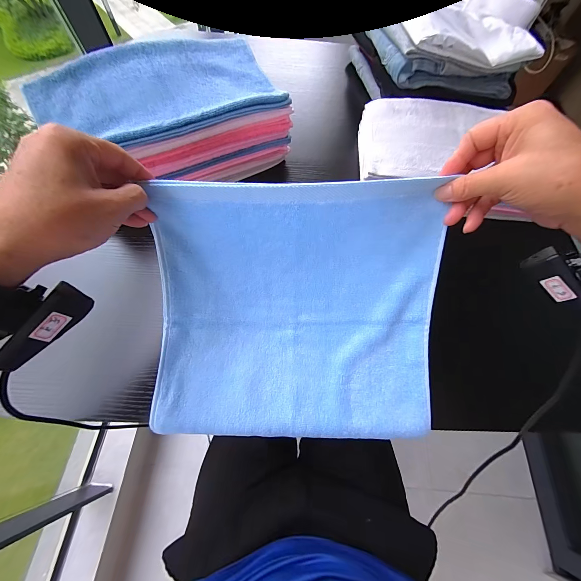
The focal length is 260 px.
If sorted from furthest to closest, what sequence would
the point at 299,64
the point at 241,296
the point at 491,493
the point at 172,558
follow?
the point at 491,493 → the point at 299,64 → the point at 172,558 → the point at 241,296

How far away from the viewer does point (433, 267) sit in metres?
0.30

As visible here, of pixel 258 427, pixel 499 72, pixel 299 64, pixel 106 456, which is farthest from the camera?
pixel 106 456

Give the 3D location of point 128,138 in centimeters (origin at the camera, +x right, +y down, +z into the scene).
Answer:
(-20.9, -19.6, 33.3)

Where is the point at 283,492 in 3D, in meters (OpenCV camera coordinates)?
(-0.011, 0.319, 0.408)

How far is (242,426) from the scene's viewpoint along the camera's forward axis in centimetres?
30.2

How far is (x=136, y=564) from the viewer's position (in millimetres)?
801

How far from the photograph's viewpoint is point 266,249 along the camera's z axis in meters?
0.32

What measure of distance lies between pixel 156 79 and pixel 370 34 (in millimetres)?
441

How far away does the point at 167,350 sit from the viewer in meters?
0.32

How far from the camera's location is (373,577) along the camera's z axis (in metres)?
0.33

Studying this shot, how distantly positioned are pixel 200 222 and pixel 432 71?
503 millimetres

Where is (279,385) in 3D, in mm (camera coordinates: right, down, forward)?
(-14, 119, 321)

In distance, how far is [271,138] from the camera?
426 mm

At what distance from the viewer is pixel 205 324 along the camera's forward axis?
1.110 feet

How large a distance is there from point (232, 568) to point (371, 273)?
427mm

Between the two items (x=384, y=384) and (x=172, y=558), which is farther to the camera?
(x=172, y=558)

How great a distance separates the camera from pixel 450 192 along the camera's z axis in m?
0.26

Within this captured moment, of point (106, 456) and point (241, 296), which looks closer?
point (241, 296)

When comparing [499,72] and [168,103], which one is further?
[499,72]

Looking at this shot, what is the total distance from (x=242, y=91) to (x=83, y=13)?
19.73 inches

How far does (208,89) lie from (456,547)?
1.44 metres

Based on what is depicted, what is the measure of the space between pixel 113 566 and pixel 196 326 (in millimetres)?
935
